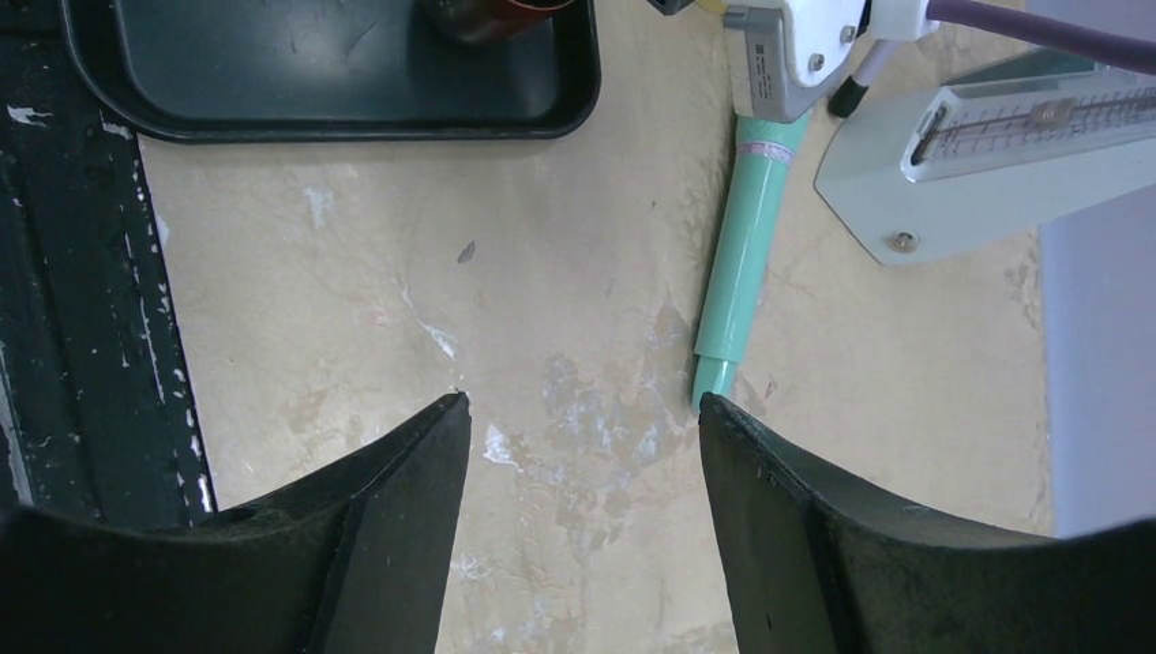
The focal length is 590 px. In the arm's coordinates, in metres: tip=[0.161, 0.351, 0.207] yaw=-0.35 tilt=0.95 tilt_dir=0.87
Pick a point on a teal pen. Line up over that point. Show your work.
Teal pen: at (768, 142)
Where the gripper would land: (427, 401)
Error right in the picture: about 0.197 m
Error up in the picture: about 0.160 m
Picture right, in the arm's axes = (cos(yaw), sin(yaw)) = (cos(-0.35), sin(-0.35)) = (0.939, -0.343)
Picture up, in the arm's axes = (-sin(yaw), cos(yaw)) = (0.343, 0.939)
Move = error right * picture right + error up * picture up = 0.197 * (0.939, -0.343) + 0.160 * (0.343, 0.939) = (0.240, 0.083) m
New position = tip + move = (0.161, 0.351) + (0.240, 0.083) = (0.401, 0.434) m
Distance to move = sqrt(0.240^2 + 0.083^2) = 0.254 m
Lined up to begin with (within 0.02 m)? 0.254 >= 0.02, so no
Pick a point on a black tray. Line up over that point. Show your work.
Black tray: at (218, 71)
Where the gripper would land: (427, 401)
Error right in the picture: about -0.102 m
Error up in the picture: about 0.156 m
Picture right, in the arm's axes = (cos(yaw), sin(yaw)) = (cos(-0.35), sin(-0.35)) = (0.939, -0.343)
Picture up, in the arm's axes = (-sin(yaw), cos(yaw)) = (0.343, 0.939)
Move = error right * picture right + error up * picture up = -0.102 * (0.939, -0.343) + 0.156 * (0.343, 0.939) = (-0.042, 0.181) m
New position = tip + move = (0.161, 0.351) + (-0.042, 0.181) = (0.119, 0.532) m
Distance to move = sqrt((-0.042)^2 + 0.181^2) = 0.186 m
Lined up to begin with (within 0.02 m)? 0.186 >= 0.02, so no
